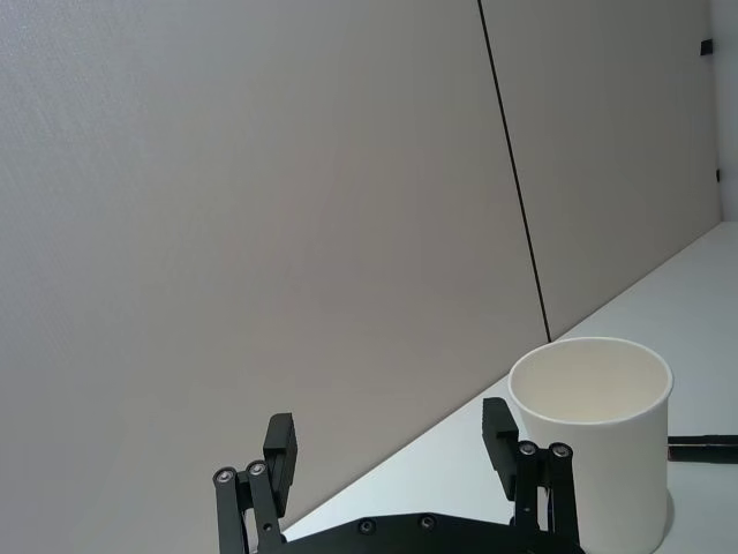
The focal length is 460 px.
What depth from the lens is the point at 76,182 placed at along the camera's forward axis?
0.27 m

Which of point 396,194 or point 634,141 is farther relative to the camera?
point 634,141

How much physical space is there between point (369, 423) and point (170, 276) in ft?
0.70

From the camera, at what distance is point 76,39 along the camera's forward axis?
10.52 inches

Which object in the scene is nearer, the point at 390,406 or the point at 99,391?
the point at 99,391

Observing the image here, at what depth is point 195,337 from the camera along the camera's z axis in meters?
0.32

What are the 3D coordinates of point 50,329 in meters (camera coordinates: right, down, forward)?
(-0.195, 0.036, 0.274)

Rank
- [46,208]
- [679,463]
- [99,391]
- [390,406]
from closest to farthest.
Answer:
[46,208] → [99,391] → [679,463] → [390,406]

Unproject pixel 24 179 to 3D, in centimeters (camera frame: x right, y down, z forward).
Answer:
(-20.1, -5.2, 26.1)

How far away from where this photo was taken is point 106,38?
0.28 metres

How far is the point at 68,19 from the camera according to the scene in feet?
0.87

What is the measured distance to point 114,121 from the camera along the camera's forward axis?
0.28m

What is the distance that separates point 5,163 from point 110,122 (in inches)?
2.37

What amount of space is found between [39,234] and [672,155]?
69.7 cm

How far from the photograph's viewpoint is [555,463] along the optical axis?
0.15 metres

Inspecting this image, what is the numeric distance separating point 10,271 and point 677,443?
44.8 cm

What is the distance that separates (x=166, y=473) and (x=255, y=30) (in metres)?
0.32

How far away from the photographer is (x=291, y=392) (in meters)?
0.36

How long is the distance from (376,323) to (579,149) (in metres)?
0.32

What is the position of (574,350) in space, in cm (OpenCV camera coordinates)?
(13.1, 5.1, 29.0)

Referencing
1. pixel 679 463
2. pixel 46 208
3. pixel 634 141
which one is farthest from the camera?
pixel 634 141

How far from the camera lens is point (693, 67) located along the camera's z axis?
59.3 centimetres
